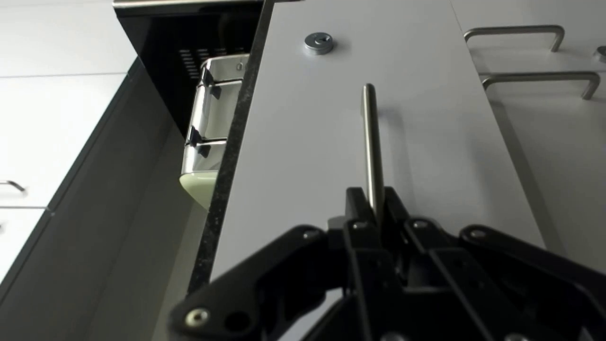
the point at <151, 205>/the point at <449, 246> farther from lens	the point at <151, 205>
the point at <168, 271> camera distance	90.5 cm
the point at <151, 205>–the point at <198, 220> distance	15.8 cm
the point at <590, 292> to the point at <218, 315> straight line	9.7 cm
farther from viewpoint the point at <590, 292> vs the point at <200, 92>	the point at <200, 92>
